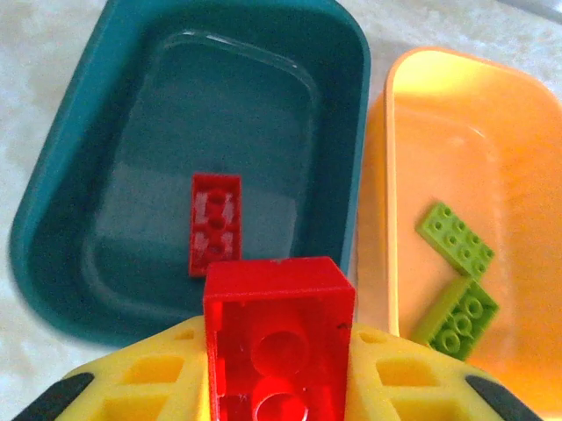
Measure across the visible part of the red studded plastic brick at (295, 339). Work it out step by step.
Actual span ≈ 3.0 cm
Edge pixels: (206, 339), (349, 339)
Span in pixels = 349 - 206 = 143 px
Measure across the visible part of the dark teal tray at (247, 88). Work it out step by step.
Actual span ≈ 17.1 cm
Edge pixels: (33, 172), (359, 172)
Span in pixels = 359 - 33 = 326 px
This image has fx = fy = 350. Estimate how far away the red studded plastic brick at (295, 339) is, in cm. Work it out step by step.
Distance from the camera = focal length × actual span / span in pixels = 350 × 3.0 / 143 = 7.3 cm
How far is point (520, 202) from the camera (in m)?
0.29
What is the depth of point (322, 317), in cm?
7.3
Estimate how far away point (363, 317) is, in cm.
23.6
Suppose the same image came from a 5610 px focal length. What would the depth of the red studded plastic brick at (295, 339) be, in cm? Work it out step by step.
Distance from the camera = focal length × actual span / span in pixels = 5610 × 3.0 / 143 = 117.7 cm
